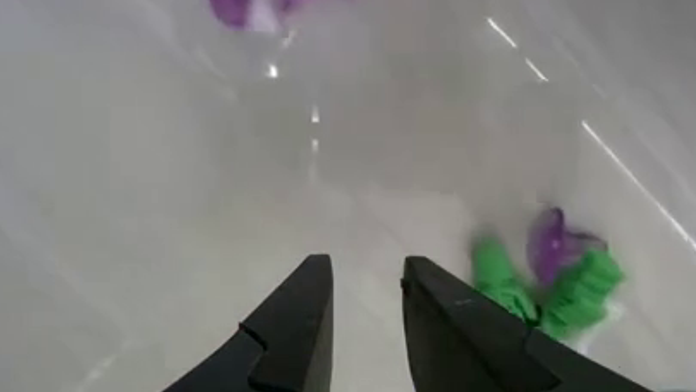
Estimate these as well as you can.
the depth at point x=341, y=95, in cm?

16.5 cm

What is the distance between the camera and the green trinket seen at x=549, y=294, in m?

0.170 m

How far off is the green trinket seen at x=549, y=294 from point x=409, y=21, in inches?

3.6 in

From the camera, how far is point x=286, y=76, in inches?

6.5 in

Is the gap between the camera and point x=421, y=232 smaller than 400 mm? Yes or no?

yes

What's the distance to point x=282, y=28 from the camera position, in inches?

6.4 in

